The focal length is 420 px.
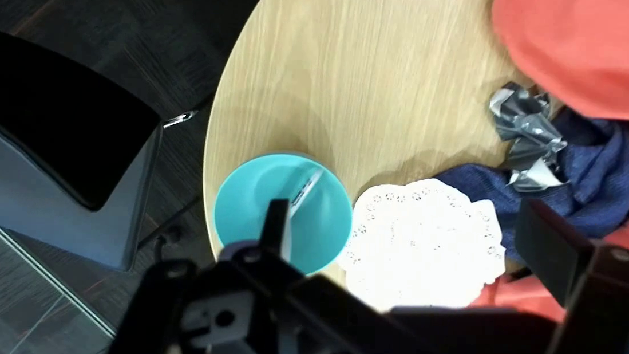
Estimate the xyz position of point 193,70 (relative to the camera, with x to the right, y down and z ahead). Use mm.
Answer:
(-361, -319, 1253)

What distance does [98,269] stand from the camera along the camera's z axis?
1632 millimetres

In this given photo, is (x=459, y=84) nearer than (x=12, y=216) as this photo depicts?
Yes

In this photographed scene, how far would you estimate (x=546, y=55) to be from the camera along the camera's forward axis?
0.463 meters

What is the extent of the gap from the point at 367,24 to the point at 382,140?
0.144m

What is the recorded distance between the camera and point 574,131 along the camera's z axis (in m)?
0.495

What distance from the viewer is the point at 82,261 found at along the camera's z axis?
5.316ft

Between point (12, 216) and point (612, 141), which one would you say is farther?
point (12, 216)

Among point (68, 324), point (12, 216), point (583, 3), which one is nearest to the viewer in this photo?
point (583, 3)

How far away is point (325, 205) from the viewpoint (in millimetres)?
568

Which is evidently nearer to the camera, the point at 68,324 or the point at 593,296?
the point at 593,296

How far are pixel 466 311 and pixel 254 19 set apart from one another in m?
0.452

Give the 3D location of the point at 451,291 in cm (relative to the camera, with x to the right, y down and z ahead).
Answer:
(20.2, 16.8, 61.7)

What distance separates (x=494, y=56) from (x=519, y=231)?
39.6 cm

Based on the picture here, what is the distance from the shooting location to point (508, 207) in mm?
561

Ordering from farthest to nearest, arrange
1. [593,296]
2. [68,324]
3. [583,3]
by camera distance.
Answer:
1. [68,324]
2. [583,3]
3. [593,296]

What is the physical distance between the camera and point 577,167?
1.632 feet

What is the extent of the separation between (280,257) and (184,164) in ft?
4.462

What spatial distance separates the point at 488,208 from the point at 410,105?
0.588 feet

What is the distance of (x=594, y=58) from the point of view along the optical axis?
444mm

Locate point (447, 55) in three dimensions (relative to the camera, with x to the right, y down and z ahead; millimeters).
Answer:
(158, -144, 492)

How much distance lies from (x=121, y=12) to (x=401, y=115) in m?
1.006

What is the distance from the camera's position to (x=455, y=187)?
55.4 centimetres
